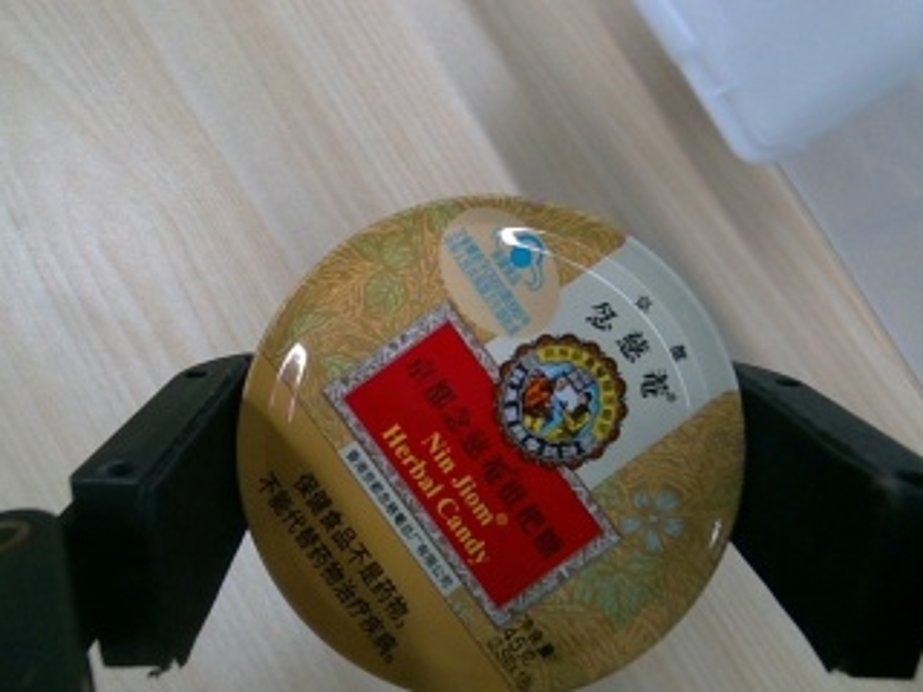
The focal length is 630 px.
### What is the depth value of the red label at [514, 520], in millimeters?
73 mm.

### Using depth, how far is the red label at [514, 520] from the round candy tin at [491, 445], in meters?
0.01 m.

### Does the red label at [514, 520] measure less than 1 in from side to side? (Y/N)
Y.

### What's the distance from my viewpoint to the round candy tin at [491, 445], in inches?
3 in.

